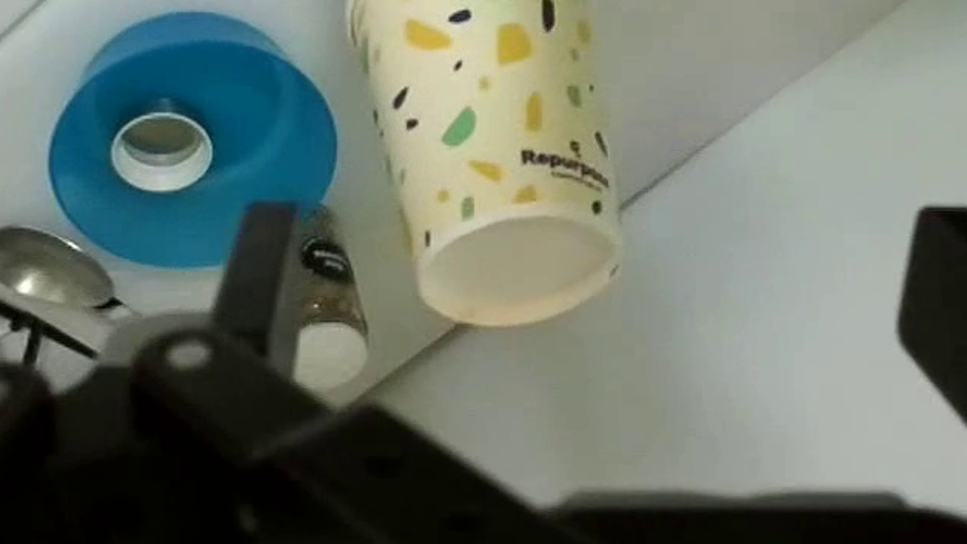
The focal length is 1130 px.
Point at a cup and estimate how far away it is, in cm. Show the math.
Location: (493, 102)
Edge pixels: (378, 130), (600, 101)
Apparent size = sqrt((600 - 378)^2 + (130 - 101)^2) = 224 px
Physical size: about 6.9 cm
Distance from the camera = focal length * physical size / apparent size = 1130 * 6.9 / 224 = 34.8 cm
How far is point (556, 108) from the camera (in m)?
0.332
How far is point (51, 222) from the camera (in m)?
0.551
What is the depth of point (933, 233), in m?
0.150
